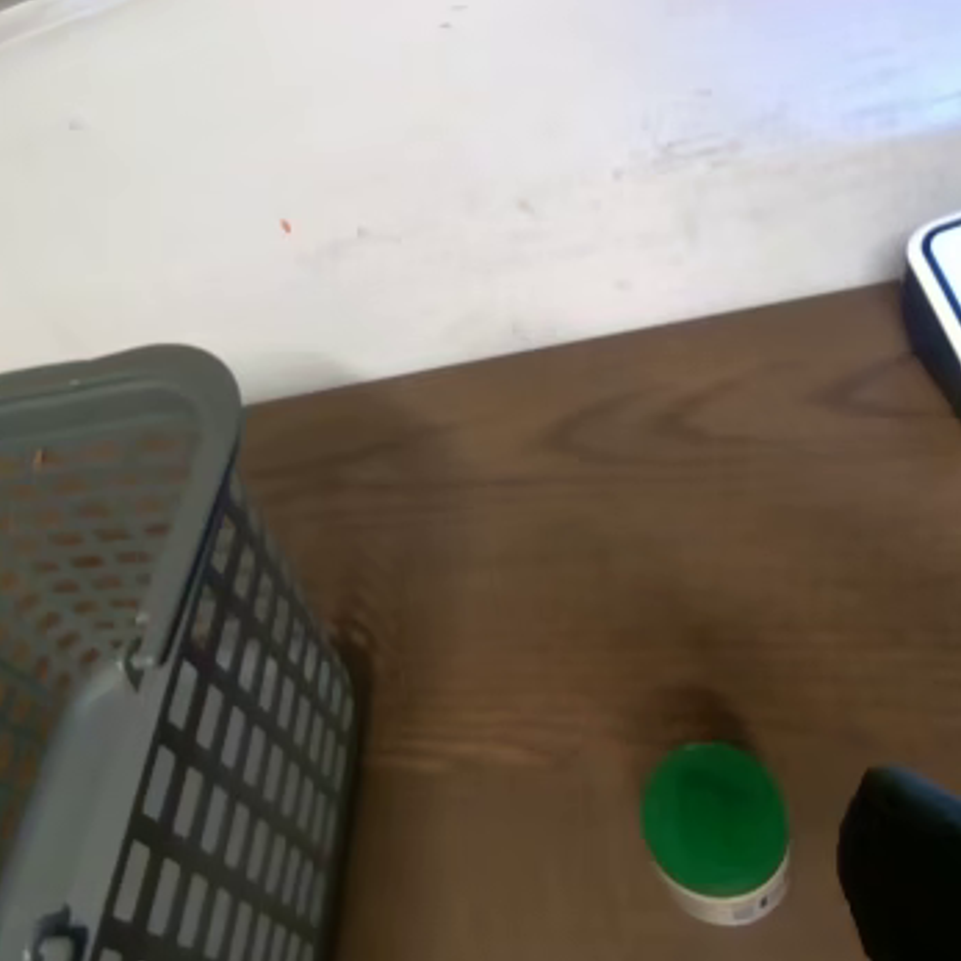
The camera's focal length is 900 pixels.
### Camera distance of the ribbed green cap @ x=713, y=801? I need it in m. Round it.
0.42 meters.

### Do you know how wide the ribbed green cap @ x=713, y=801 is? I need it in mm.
62 millimeters.

